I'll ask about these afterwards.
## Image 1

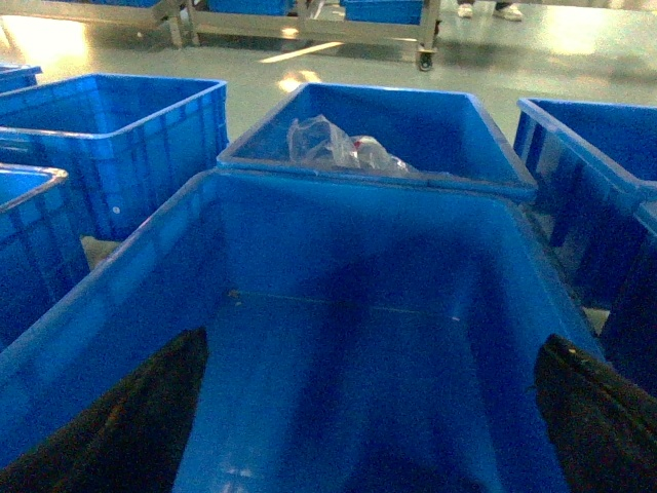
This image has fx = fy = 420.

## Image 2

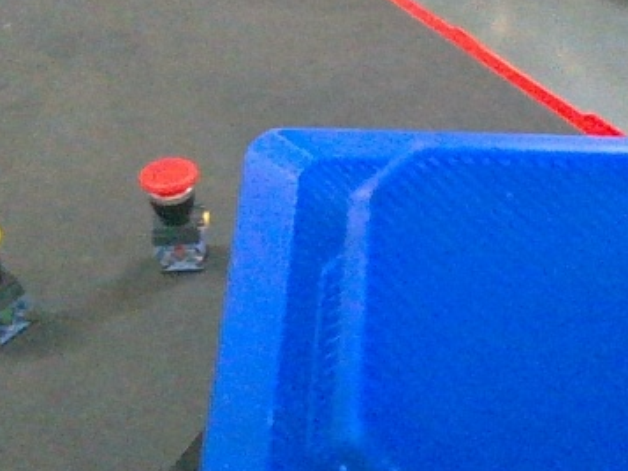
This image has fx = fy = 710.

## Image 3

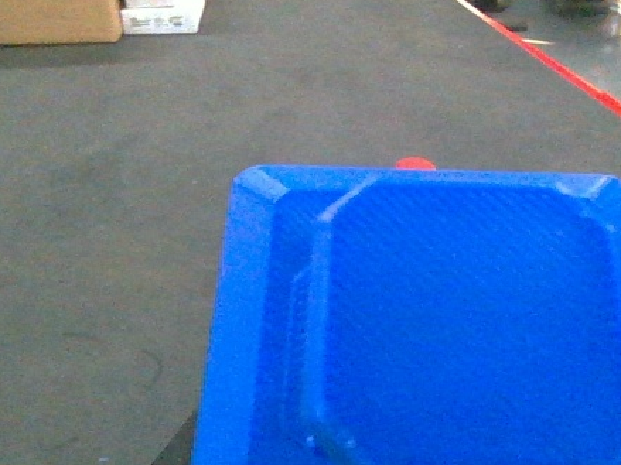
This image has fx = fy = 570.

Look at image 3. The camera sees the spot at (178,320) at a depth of 482 millimeters.
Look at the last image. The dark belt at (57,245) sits 575 millimeters from the camera.
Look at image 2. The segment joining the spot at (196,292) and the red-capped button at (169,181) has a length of 82 millimeters.
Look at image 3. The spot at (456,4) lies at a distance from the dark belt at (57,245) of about 1110 millimeters.
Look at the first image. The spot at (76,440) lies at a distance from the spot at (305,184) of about 384 millimeters.
